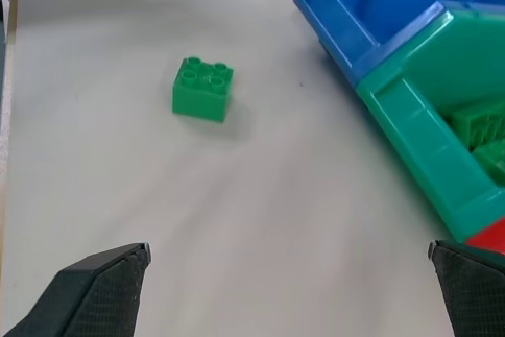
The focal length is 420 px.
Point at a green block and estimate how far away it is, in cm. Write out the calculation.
Location: (200, 90)
Opposite edges: (175, 83), (230, 94)
Apparent size = sqrt((230 - 175)**2 + (94 - 83)**2) = 56 px
True size ~ 3.2 cm
Distance from the camera = focal length * true size / apparent size = 420 * 3.2 / 56 = 24.0 cm
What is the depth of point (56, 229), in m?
0.182
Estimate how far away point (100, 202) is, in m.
0.195
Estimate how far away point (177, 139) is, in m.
0.233
